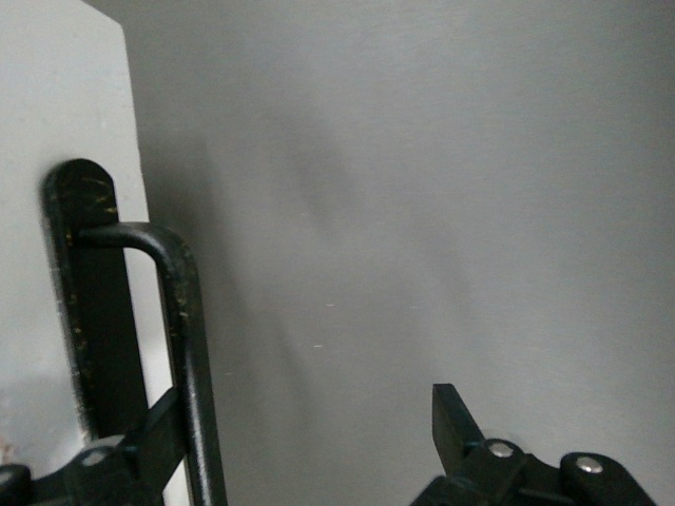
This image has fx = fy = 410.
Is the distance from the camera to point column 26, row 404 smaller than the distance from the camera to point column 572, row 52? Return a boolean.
True
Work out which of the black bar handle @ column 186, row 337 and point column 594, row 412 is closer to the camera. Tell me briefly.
The black bar handle @ column 186, row 337.
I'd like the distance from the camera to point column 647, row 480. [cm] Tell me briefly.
Point column 647, row 480 sits about 28.4 cm away.
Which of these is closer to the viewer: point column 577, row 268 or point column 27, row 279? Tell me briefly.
point column 27, row 279
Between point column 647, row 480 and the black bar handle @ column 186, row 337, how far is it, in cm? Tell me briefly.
I'd say 33.3 cm.
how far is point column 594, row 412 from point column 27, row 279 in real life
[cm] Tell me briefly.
Estimated: 32.9 cm.
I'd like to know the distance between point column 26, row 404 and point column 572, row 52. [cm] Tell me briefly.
That's roughly 31.1 cm.
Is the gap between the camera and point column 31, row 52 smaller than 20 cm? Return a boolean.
True
